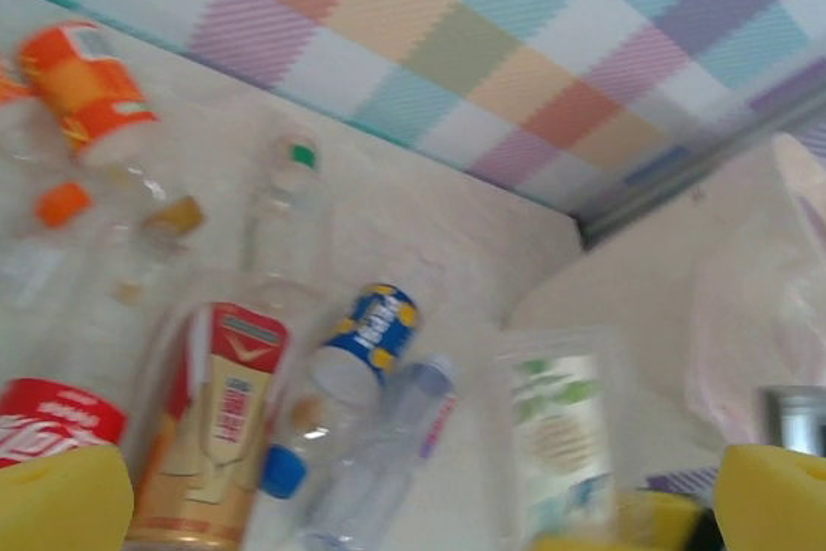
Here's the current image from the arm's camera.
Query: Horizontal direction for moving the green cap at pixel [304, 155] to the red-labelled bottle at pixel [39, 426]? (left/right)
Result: left
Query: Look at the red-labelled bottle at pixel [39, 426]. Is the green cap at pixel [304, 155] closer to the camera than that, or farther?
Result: farther
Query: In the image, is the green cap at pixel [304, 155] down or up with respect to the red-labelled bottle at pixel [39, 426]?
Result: up
